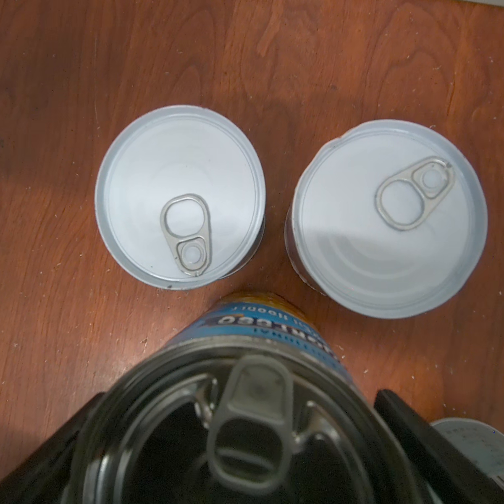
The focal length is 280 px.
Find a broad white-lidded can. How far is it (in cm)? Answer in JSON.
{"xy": [180, 190], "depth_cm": 12.5}
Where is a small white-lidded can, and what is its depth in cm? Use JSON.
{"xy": [485, 447], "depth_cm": 13.8}
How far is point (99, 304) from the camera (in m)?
0.188
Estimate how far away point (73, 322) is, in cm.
18.9
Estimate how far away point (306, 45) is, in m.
0.184
